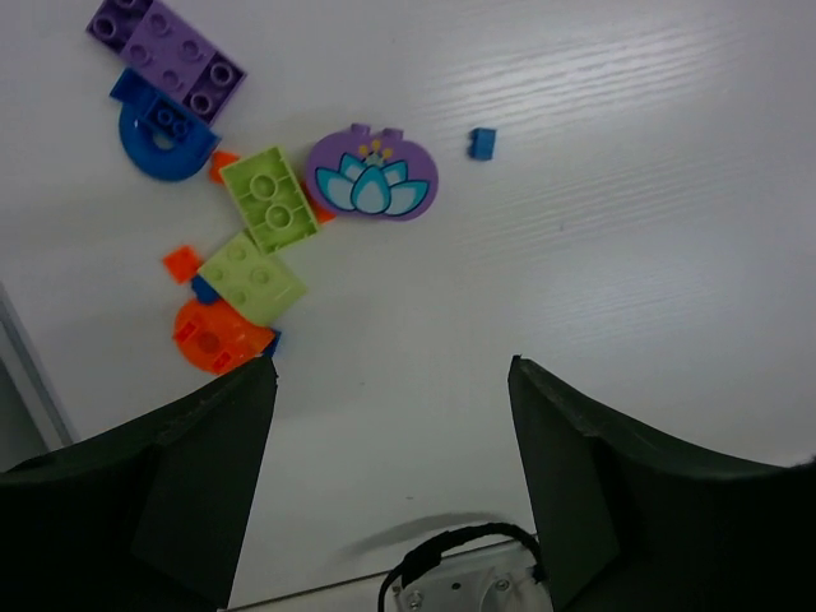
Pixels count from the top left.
which way from the yellow-green lego at x=256, y=283 are the jaws in the image, right or left?
1: left
2: right
Answer: 2
Is the flower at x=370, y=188 right or left of the gripper's fingertips from this viewpoint?
1: right
2: left
Answer: 2
To head to the yellow-green lego at x=256, y=283, should the flower move down or up in the image?
1: up
2: down
Answer: 2
Does a forward move of 20 cm leave the gripper's fingertips short of the flower?
1: No
2: Yes
Answer: 1
